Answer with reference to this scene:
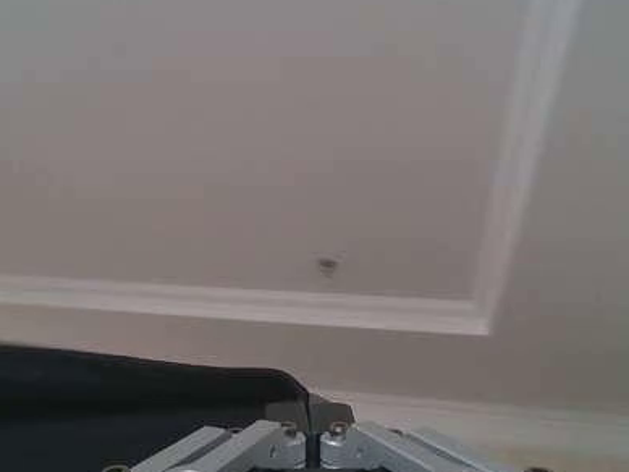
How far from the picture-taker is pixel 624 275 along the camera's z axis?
2.41 m

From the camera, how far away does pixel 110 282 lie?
3203 millimetres

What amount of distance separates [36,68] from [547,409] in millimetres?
3122

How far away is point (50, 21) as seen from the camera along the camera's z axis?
1.85 metres

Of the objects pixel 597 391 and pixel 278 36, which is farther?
pixel 597 391

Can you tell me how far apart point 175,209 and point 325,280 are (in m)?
0.78

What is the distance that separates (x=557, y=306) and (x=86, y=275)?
223.3 cm

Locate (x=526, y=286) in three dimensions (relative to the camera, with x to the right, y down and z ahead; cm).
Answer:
(83.7, 20.5, 255.9)

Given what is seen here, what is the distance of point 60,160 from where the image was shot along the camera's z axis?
7.879ft

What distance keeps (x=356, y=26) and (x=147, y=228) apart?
1391mm

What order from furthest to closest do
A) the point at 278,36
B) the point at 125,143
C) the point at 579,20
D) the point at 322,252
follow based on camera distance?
the point at 322,252
the point at 125,143
the point at 278,36
the point at 579,20

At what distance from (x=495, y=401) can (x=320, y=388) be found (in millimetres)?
994

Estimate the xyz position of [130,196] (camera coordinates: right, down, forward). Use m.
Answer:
(-0.752, -0.161, 2.549)

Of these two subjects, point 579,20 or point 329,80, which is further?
point 329,80

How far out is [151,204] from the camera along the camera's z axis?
8.456ft

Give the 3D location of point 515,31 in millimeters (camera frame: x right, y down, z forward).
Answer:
(526, -539, 1730)

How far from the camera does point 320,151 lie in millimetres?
2198

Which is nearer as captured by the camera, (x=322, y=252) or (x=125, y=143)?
(x=125, y=143)

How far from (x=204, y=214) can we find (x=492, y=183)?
1124 millimetres

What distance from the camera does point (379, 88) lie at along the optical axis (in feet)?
6.38

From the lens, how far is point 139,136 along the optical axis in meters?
2.23

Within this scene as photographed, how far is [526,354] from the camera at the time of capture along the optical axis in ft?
10.06

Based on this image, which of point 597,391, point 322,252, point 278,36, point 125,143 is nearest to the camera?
point 278,36
